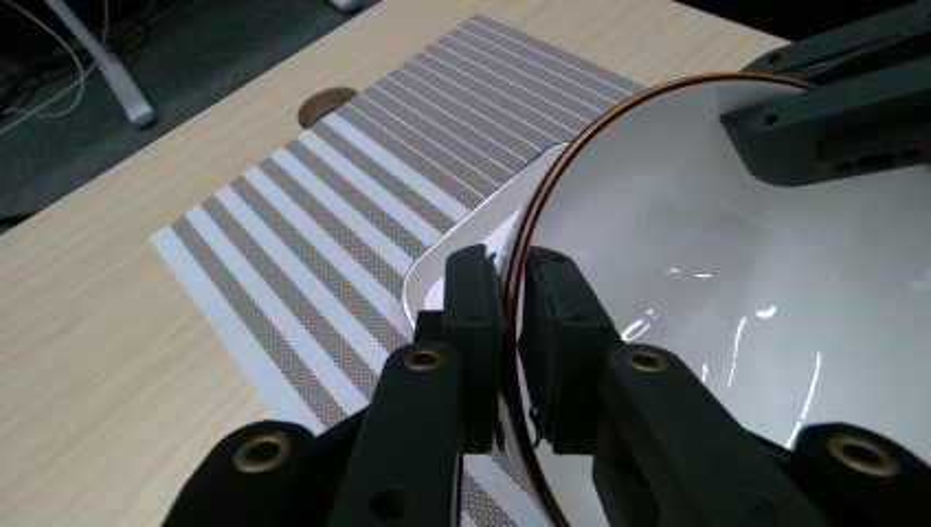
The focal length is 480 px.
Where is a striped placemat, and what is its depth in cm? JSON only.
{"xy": [293, 251], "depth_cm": 28.4}
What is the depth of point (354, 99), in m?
0.35
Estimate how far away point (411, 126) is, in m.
0.33
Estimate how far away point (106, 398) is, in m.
0.25
